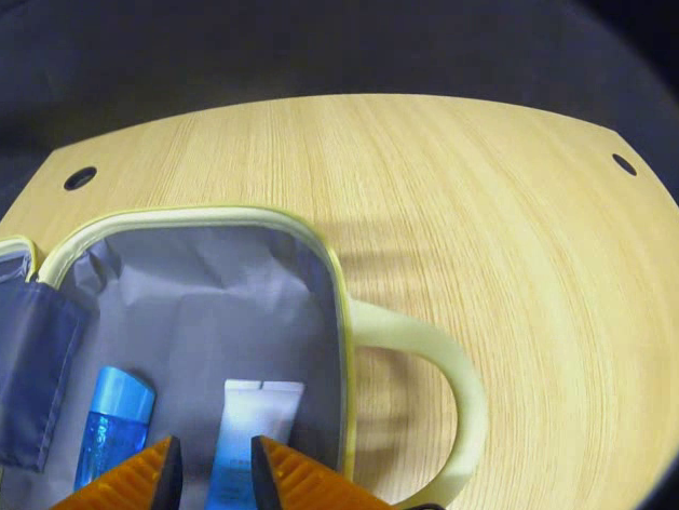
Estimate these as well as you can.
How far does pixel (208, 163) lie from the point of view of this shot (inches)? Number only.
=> 14.6
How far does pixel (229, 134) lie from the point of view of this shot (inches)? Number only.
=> 16.3
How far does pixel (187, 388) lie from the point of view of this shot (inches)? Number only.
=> 7.6
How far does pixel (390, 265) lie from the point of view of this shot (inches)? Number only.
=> 11.3
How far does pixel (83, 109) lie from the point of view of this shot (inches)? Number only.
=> 16.4
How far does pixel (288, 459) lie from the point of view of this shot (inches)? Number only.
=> 4.3
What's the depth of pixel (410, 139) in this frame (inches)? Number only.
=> 16.0
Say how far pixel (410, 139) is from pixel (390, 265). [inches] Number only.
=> 8.2
